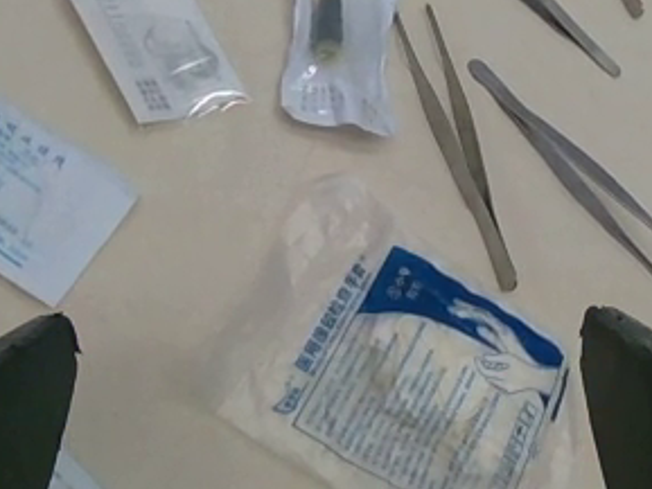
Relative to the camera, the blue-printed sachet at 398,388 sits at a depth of 29.7 centimeters.
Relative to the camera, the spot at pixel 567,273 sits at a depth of 35.7 centimeters.
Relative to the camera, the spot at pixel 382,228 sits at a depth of 32.7 centimeters.
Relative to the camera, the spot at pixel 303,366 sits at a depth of 29.0 centimeters.
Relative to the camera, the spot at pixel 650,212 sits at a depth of 39.2 centimeters.
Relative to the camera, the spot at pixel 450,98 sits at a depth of 37.4 centimeters.
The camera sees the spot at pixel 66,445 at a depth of 25.4 centimeters.
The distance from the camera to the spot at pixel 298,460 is 27.8 centimeters.
